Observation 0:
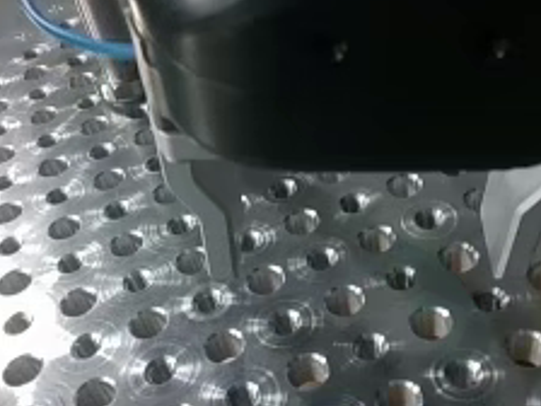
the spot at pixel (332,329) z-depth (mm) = 157
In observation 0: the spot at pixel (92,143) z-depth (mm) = 224
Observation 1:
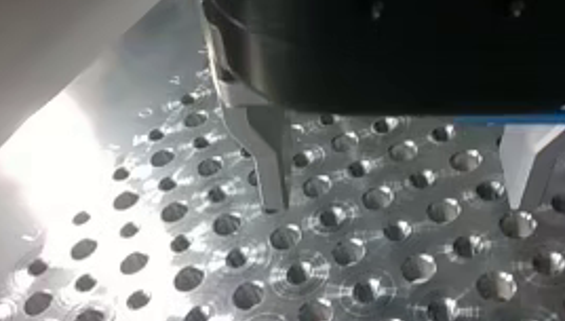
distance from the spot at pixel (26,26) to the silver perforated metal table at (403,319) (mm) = 2050
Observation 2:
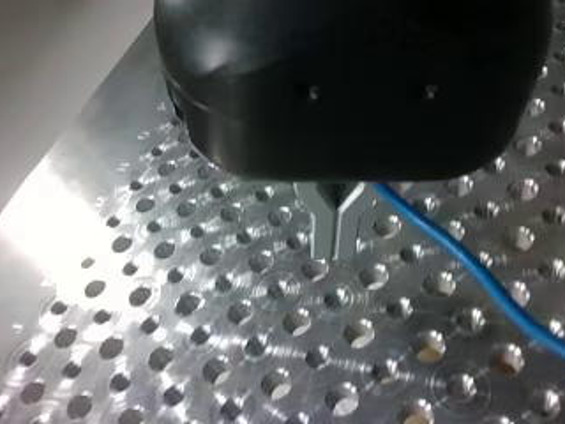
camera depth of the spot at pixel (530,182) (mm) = 176
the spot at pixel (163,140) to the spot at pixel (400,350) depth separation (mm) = 94
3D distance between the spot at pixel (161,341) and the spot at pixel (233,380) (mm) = 31
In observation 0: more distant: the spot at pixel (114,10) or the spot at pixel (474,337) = spot at pixel (114,10)
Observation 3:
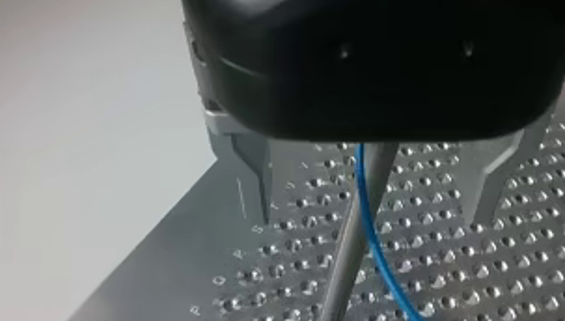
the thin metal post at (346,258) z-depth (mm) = 227
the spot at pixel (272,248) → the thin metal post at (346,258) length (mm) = 94
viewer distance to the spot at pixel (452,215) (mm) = 343
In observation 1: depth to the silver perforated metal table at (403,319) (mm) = 151
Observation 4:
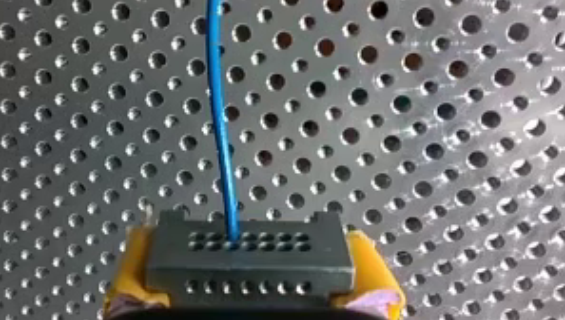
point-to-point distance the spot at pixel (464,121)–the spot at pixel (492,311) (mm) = 106
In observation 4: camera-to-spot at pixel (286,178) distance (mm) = 299
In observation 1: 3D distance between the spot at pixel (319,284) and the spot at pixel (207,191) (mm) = 56
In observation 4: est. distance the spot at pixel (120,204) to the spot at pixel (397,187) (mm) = 148
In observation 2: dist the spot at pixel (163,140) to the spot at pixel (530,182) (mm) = 154
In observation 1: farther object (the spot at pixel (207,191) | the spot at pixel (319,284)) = spot at pixel (207,191)
